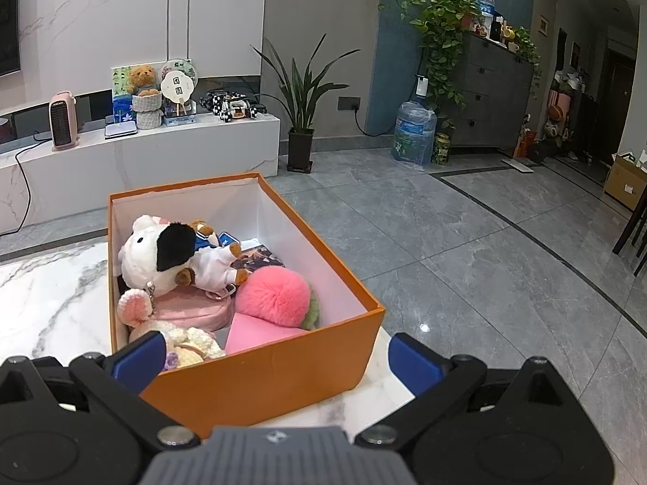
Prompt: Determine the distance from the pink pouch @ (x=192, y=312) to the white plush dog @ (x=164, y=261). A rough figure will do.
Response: ~0.07 meters.

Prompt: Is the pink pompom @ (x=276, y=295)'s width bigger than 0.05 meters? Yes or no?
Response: Yes.

